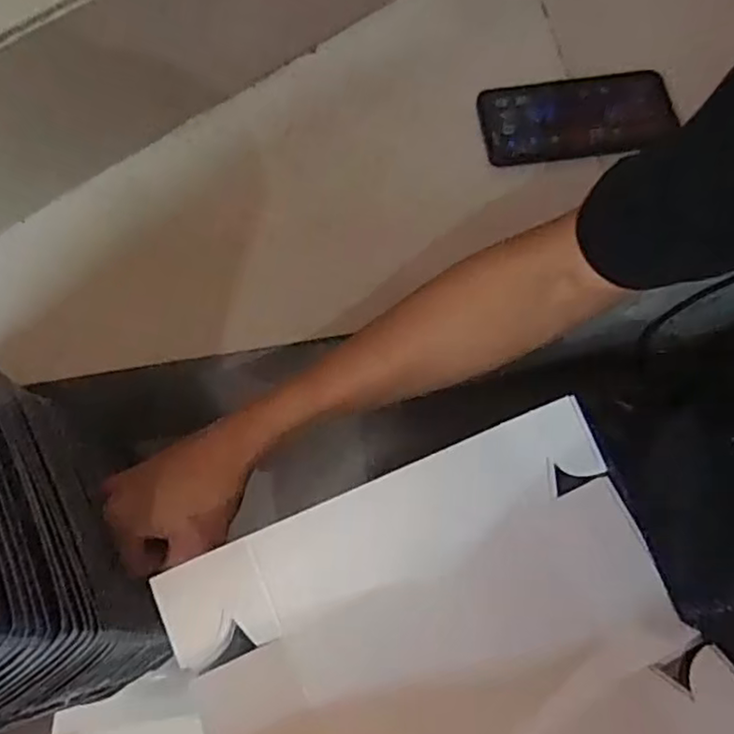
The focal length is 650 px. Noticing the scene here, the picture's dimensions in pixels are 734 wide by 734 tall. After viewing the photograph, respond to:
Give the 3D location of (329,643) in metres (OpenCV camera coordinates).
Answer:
(-0.021, 0.156, 0.365)

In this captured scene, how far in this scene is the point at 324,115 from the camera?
575mm

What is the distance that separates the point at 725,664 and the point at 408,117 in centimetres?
48.0

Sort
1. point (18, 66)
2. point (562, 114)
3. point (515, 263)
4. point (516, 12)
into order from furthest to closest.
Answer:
point (516, 12) → point (562, 114) → point (18, 66) → point (515, 263)

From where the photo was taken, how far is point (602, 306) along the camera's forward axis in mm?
408

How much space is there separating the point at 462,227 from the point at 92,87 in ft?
1.04

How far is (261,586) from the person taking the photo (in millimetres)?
364

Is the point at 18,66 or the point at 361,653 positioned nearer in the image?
the point at 361,653

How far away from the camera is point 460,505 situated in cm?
40.4

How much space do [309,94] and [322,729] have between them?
1.618ft

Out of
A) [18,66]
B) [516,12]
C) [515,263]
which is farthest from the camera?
[516,12]

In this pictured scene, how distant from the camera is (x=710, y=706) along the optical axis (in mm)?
373

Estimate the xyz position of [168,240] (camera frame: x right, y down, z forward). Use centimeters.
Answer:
(-16.8, -10.7, 54.5)

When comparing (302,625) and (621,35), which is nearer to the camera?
(302,625)

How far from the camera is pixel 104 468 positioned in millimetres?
484

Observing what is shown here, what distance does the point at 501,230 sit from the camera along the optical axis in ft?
1.76

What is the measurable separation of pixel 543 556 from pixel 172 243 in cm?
38.0

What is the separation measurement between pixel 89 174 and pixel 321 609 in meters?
0.42

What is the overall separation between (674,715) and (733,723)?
0.03 m

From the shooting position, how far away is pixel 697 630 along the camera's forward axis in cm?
39.4

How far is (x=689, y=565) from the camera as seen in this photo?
16.18 inches

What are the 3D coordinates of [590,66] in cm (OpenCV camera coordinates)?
(22.0, -29.6, 63.5)

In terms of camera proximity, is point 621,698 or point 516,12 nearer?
point 621,698
